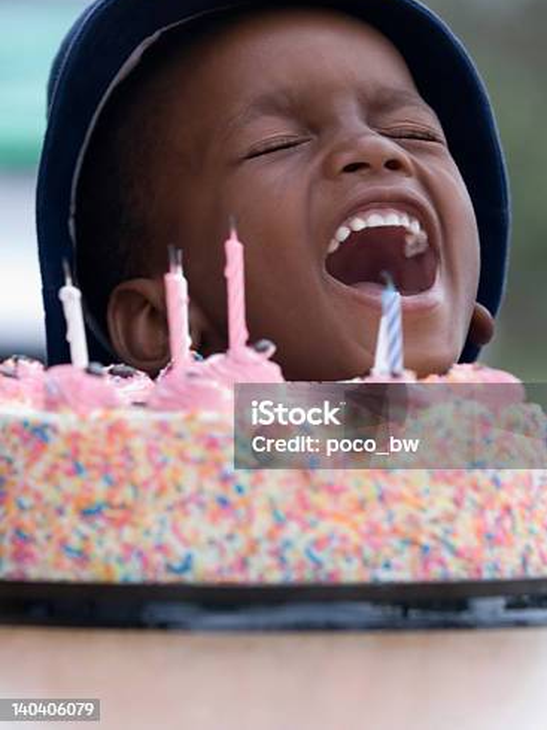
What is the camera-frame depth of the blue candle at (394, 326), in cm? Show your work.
Edges: (389, 277), (395, 377)
Physical span across the line of sight ≈ 4.4 cm
Span in pixels = √((395 - 389)² + (377 - 277)²) = 100 px
Focal length ≈ 5930 px
Distance from the camera = focal length · physical span / span in pixels = 5930 · 4.4 / 100 = 260.9 cm
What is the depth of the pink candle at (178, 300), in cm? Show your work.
Edges: (173, 247), (182, 366)
Physical span across the line of sight ≈ 5.2 cm
Span in pixels = √((182 - 173)² + (366 - 247)²) = 119 px
Distance from the camera = focal length · physical span / span in pixels = 5930 · 5.2 / 119 = 259.1 cm
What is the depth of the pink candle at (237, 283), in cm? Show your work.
Edges: (232, 227), (239, 352)
Physical span across the line of sight ≈ 5.5 cm
Span in pixels = √((239 - 232)² + (352 - 227)²) = 125 px
Distance from the camera = focal length · physical span / span in pixels = 5930 · 5.5 / 125 = 260.9 cm
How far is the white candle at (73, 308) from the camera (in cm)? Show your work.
Edges: (65, 261), (80, 369)
Physical span across the line of sight ≈ 4.8 cm
Span in pixels = √((80 - 65)² + (369 - 261)²) = 109 px
Distance from the camera = focal length · physical span / span in pixels = 5930 · 4.8 / 109 = 261.1 cm
